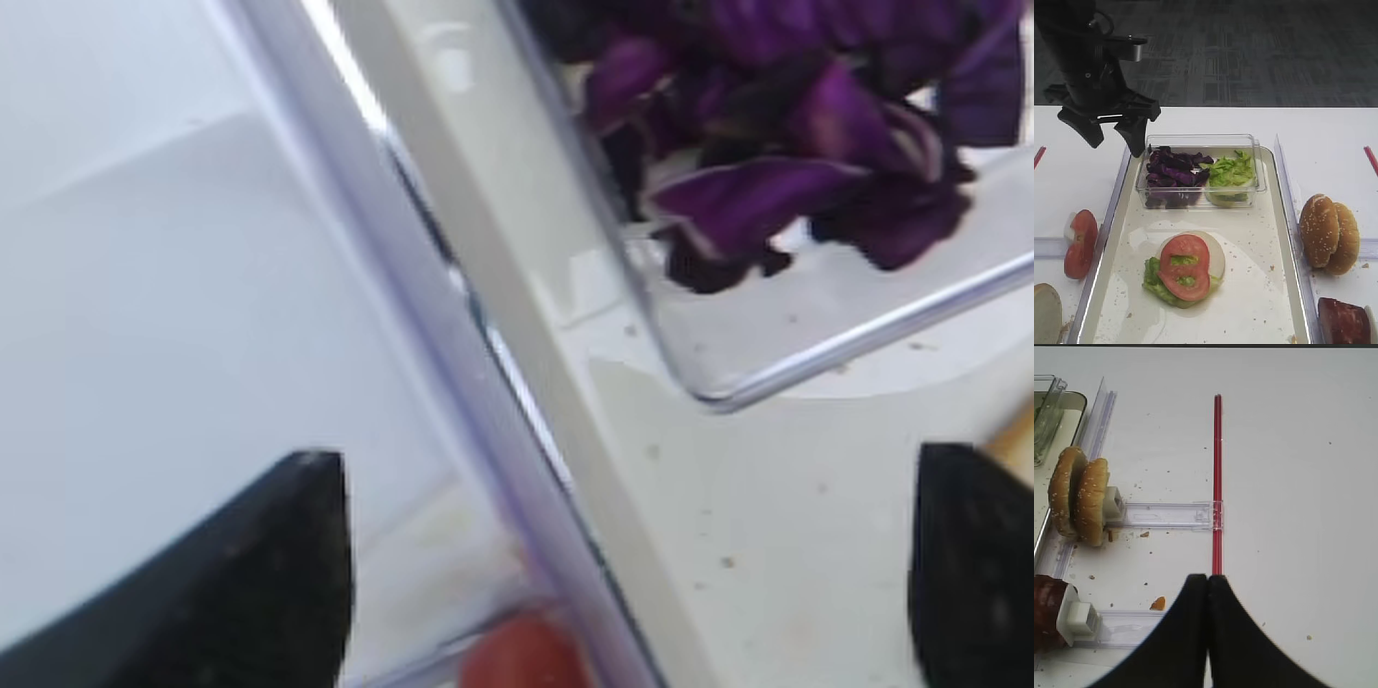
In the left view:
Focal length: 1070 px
On the wrist camera, does the arm need to shift up or down to be pointed dead at the cabbage seen at x=799, y=25? Answer: up
Distance from the jaw tips to the cabbage seen at x=799, y=25 along the approach axis? Roughly is fine. Answer: about 10 cm
Could you work out how far sideways the hand needs to shift to line up with the cabbage seen at x=799, y=25? Roughly is fine. Answer: right by 3 cm
